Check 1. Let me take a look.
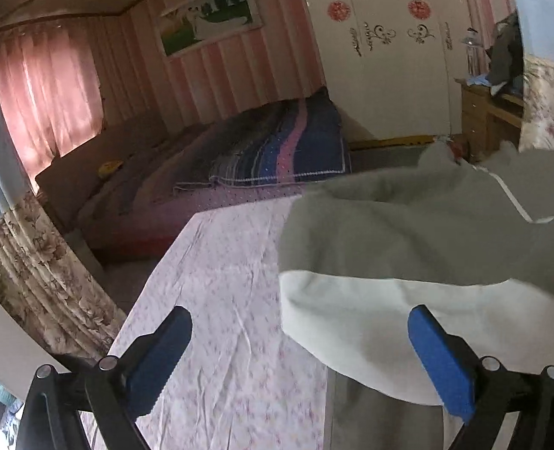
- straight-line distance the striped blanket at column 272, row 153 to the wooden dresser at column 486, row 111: 146cm
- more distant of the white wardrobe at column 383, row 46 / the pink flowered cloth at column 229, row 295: the white wardrobe
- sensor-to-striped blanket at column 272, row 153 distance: 134cm
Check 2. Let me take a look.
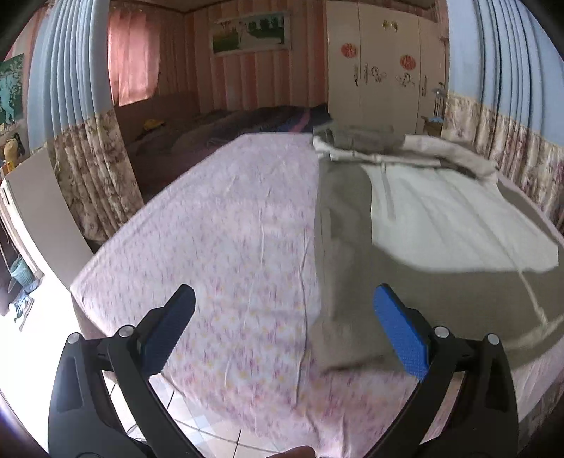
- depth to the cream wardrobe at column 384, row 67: 195cm
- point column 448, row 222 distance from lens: 25cm
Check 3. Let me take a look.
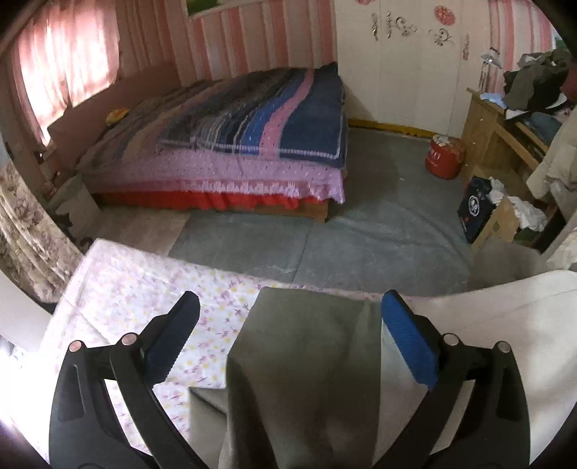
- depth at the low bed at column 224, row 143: 90cm
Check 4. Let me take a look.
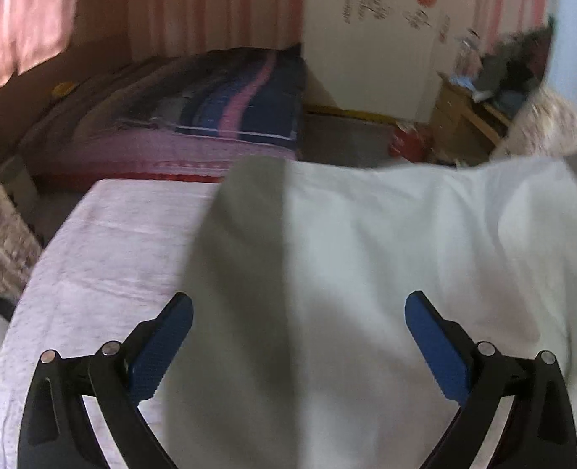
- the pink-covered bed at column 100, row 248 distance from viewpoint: 27cm
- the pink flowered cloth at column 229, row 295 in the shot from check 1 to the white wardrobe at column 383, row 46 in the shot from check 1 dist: 254cm
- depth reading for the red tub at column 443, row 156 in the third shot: 131cm
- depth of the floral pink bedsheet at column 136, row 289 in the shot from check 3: 18cm
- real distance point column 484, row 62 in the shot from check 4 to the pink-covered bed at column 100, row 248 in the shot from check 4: 203cm
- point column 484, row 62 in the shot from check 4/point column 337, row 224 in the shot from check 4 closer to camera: point column 337, row 224 in the shot from check 4
